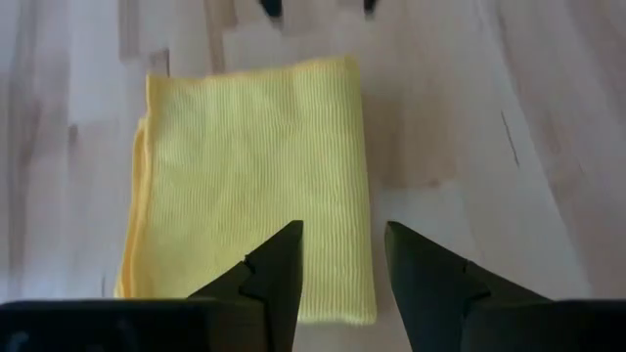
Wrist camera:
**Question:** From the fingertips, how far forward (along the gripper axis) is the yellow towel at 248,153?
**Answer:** 9.0 centimeters.

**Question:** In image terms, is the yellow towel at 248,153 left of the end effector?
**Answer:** Yes.

